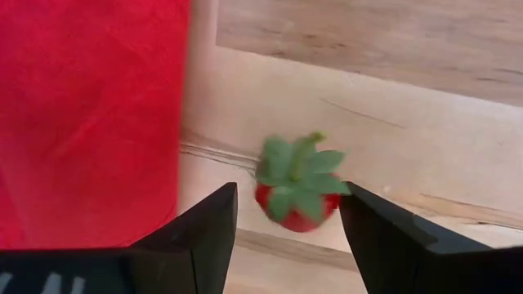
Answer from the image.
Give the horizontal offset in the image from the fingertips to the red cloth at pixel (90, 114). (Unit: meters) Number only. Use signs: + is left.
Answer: 0.068
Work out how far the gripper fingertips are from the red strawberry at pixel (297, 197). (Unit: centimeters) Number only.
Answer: 0.5
